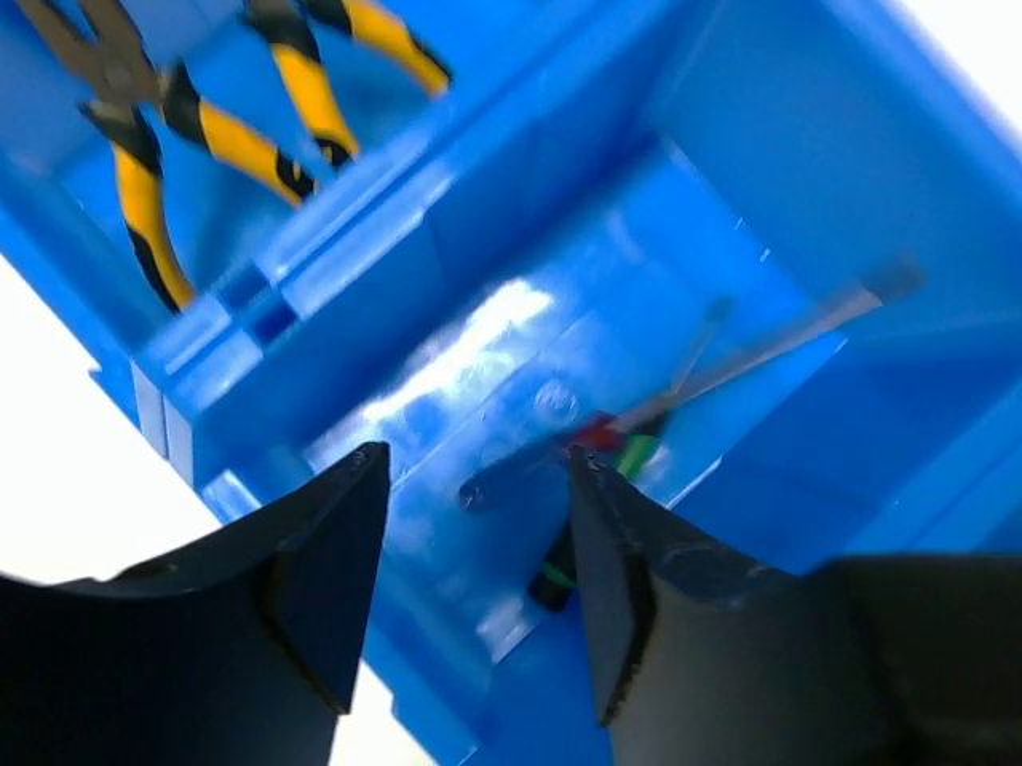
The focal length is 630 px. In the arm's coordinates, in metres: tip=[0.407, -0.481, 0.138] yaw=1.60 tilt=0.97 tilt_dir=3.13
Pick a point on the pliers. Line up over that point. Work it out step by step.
Pliers: at (115, 64)
Spot straight below the gripper: (471, 451)
Gap right in the image ≈ -0.110 m
Gap up in the image ≈ 0.116 m
Image right, in the arm's axes = (cos(yaw), sin(yaw)) = (cos(1.60), sin(1.60)) = (-0.029, 1.000)
Image up, in the arm's axes = (-sin(yaw), cos(yaw)) = (-1.000, -0.029)
Move = gap right × image right + gap up × image up = -0.110 × (-0.029, 1.000) + 0.116 × (-1.000, -0.029) = (-0.113, -0.113) m
Target = tip + move = (0.407, -0.481) + (-0.113, -0.113) = (0.294, -0.594) m
Length of the move = √((-0.113)² + (-0.113)²) = 0.160 m
Lined up to begin with (within 0.02 m)? 0.160 ≥ 0.02, so no
